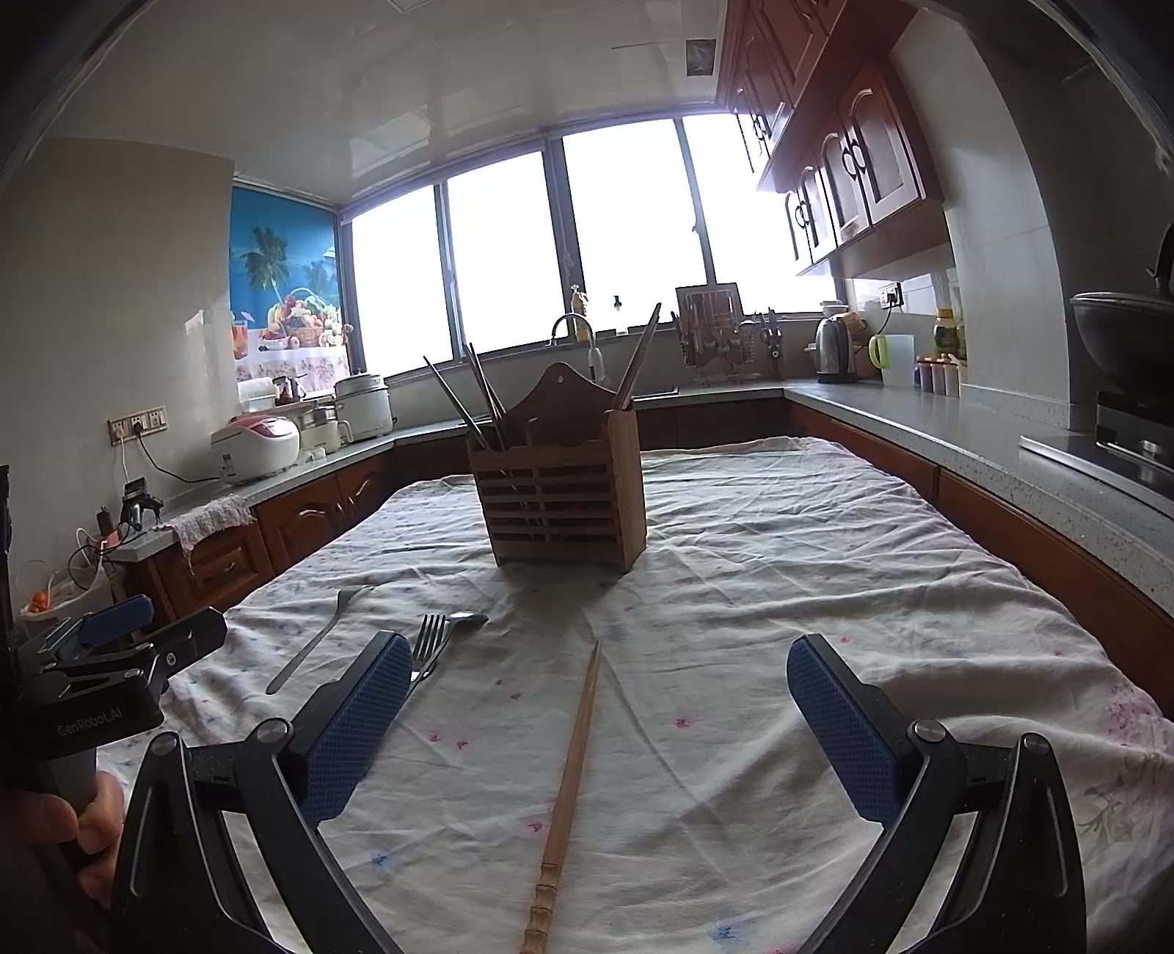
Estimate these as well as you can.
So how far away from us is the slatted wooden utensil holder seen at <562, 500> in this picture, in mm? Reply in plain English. The camera is separated from the slatted wooden utensil holder seen at <562, 500> by 396 millimeters.
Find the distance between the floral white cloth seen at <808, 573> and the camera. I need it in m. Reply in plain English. Along the camera's viewing axis, the floral white cloth seen at <808, 573> is 0.327 meters out.
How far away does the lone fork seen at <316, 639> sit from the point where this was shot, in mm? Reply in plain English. The range from the camera to the lone fork seen at <316, 639> is 326 millimeters.
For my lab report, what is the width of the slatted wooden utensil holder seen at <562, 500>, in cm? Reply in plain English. The real width of the slatted wooden utensil holder seen at <562, 500> is roughly 15.7 centimeters.
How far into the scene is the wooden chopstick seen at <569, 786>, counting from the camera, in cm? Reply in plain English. In camera coordinates, the wooden chopstick seen at <569, 786> has a depth of 17.8 centimeters.
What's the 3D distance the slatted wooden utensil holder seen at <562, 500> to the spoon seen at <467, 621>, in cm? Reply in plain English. The Euclidean distance from the slatted wooden utensil holder seen at <562, 500> to the spoon seen at <467, 621> measures 13.4 centimeters.
